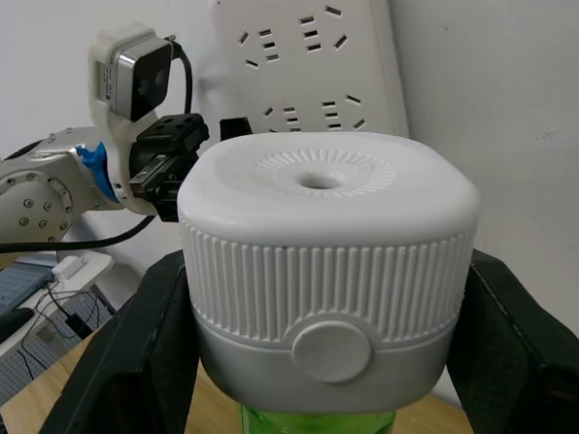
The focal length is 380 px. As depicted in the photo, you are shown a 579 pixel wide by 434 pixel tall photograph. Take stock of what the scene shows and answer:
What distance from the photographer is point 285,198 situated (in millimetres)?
64

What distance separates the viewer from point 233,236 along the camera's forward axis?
0.197 ft

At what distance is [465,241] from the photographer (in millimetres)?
64

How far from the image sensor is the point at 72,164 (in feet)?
0.836

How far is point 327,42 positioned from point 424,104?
62mm

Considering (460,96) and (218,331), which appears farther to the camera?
(460,96)

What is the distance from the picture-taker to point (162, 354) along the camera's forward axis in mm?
63

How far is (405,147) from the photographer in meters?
0.089

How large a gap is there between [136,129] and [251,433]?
195 millimetres

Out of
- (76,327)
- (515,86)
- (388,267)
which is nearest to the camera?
(388,267)

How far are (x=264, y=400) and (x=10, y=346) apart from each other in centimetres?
88.8

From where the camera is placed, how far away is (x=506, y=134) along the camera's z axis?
184mm

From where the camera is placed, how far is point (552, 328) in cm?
6.3

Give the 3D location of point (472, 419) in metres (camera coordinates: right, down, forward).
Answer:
(0.035, 0.039, 0.074)

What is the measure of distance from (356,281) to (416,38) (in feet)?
0.548

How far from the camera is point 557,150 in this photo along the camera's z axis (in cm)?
17.3

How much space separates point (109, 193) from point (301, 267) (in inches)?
9.28

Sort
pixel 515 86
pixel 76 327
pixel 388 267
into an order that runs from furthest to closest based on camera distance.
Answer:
pixel 76 327, pixel 515 86, pixel 388 267

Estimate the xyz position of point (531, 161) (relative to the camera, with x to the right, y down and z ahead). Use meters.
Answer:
(0.117, -0.027, 0.184)

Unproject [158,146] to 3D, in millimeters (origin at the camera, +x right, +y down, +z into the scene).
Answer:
(-79, -43, 227)

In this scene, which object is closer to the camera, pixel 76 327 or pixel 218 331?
pixel 218 331

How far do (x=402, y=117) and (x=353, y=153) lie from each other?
0.131 m
